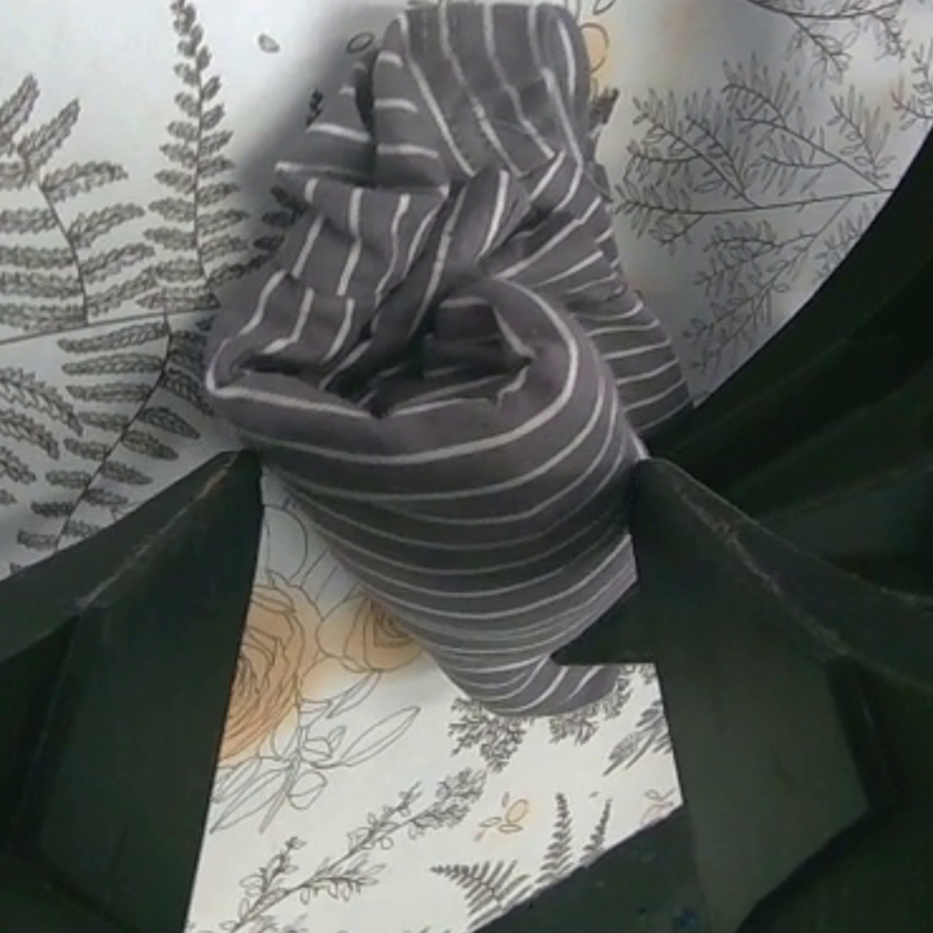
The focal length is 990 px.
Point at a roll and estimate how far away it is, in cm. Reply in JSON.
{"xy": [452, 392], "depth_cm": 15.0}
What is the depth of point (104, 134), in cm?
13.4
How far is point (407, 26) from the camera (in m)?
0.154
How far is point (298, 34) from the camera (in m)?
0.147
